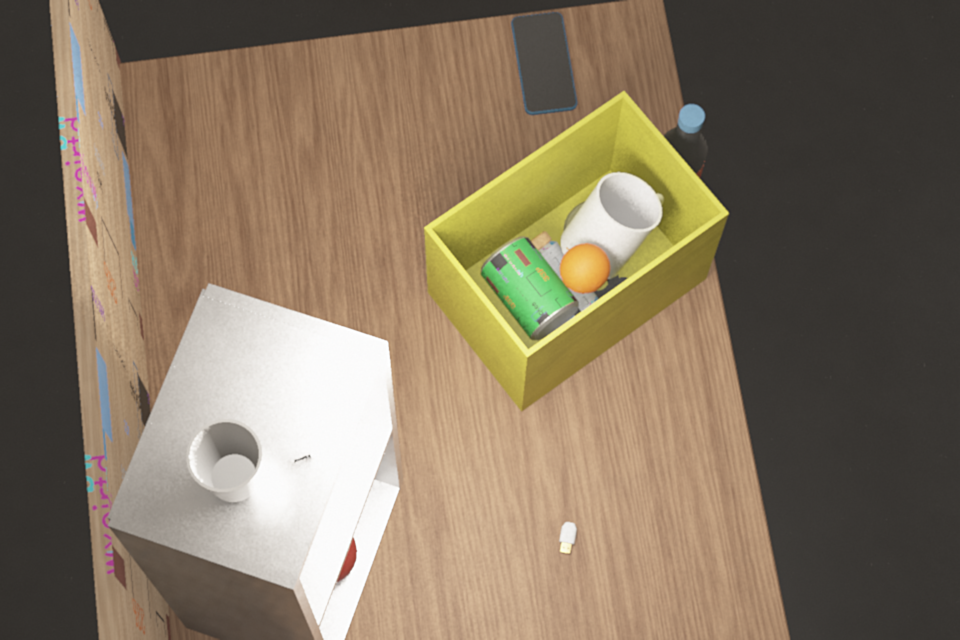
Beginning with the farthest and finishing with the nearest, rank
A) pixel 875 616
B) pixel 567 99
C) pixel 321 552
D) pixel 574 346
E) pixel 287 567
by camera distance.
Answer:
pixel 875 616 → pixel 567 99 → pixel 574 346 → pixel 321 552 → pixel 287 567

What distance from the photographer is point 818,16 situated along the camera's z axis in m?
3.29

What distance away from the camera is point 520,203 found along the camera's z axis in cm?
236.6

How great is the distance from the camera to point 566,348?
226.6 centimetres

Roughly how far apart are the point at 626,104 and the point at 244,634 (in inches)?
30.57

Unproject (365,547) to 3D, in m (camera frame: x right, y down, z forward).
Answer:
(-0.140, 0.278, 2.311)

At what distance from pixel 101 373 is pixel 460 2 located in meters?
1.47

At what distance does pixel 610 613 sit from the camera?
7.547ft

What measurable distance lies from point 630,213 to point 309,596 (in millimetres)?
654

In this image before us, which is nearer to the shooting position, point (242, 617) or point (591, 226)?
point (242, 617)

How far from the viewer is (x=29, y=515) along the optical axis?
297.9 centimetres

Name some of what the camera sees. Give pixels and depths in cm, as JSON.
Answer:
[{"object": "plug", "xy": [567, 537], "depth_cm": 232.1}, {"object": "can", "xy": [529, 288], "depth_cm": 226.2}]

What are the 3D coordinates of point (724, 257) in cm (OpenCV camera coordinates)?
(40.5, -10.4, 313.4)

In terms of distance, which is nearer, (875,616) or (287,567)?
(287,567)

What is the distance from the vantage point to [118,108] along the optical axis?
246.8cm

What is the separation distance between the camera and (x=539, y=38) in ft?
8.37

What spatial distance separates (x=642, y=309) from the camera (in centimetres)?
235.5

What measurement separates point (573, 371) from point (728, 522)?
0.883ft
